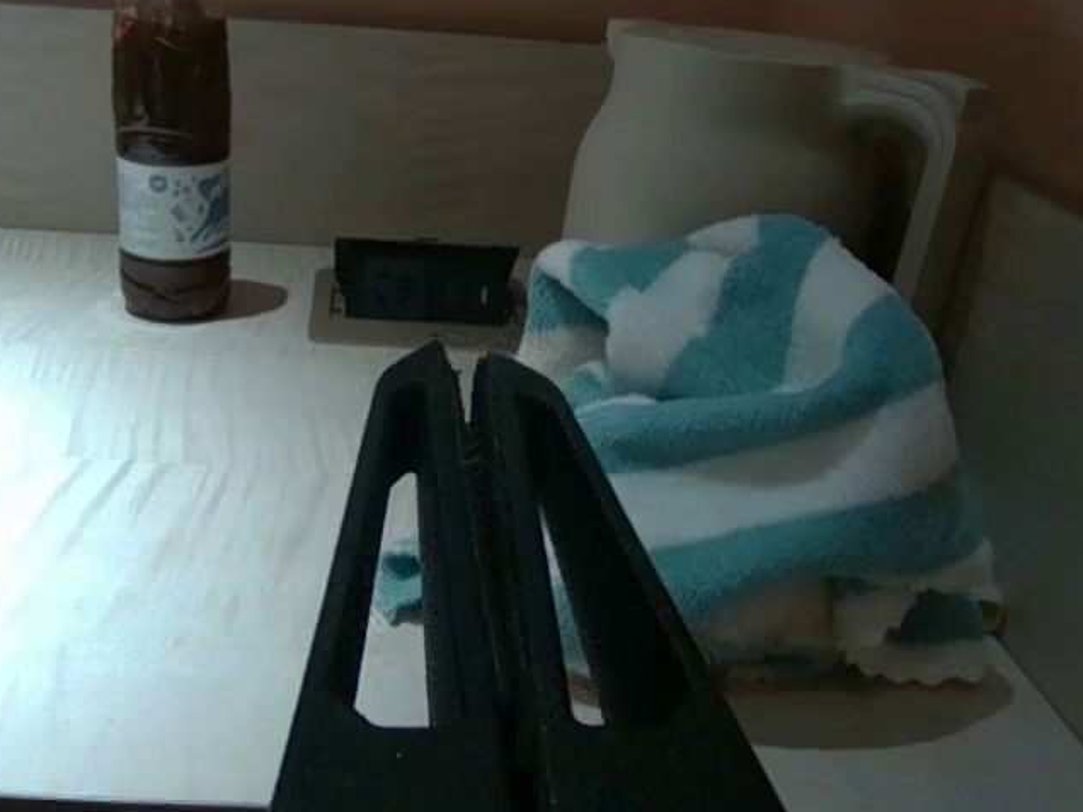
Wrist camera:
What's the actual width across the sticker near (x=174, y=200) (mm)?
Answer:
Best guess: 60 millimeters.
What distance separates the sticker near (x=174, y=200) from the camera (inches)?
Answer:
Roughly 23.7 inches from the viewpoint.
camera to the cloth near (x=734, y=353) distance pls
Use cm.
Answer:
Maybe 37.4 centimeters.
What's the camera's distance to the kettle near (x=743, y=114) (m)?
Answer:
Estimated at 0.450 meters.
